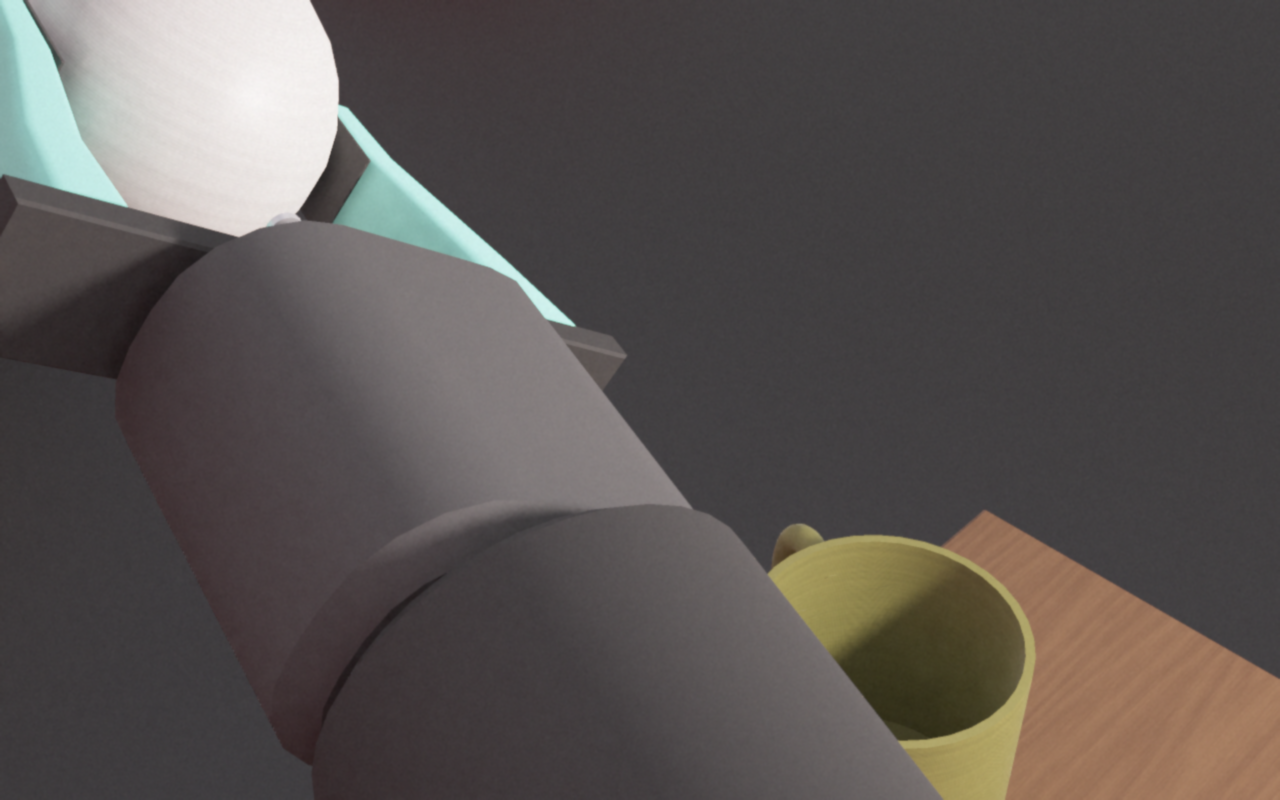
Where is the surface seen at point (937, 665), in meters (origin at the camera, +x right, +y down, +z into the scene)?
(0.103, 0.092, 0.648)

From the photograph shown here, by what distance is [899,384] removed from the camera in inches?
72.34

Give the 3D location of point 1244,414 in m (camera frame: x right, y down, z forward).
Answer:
(0.587, 0.014, 1.812)

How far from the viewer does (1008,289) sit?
196.4cm

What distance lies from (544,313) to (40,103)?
82mm

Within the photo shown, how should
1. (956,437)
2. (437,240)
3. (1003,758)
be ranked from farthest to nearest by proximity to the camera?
(956,437) → (1003,758) → (437,240)

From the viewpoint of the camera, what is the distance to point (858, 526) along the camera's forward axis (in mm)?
1679

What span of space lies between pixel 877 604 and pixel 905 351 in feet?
4.12

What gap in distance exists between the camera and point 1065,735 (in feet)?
2.23

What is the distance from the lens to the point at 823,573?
0.63 meters

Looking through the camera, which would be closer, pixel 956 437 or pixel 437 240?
pixel 437 240

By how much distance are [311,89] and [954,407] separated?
5.119 feet

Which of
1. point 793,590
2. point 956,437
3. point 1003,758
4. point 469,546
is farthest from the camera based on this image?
point 956,437

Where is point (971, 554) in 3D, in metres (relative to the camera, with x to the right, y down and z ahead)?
(0.133, 0.062, 0.750)

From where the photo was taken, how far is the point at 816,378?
184.2cm

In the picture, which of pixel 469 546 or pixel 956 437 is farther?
pixel 956 437

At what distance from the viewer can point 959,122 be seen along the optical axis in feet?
7.29

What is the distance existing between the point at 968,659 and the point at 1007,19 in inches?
75.53

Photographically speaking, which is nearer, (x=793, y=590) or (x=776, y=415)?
(x=793, y=590)

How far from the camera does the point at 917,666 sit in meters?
0.65

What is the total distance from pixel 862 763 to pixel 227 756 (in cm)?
134.3

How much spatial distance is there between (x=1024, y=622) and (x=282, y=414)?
0.42 metres

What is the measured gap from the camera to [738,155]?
2.16 metres
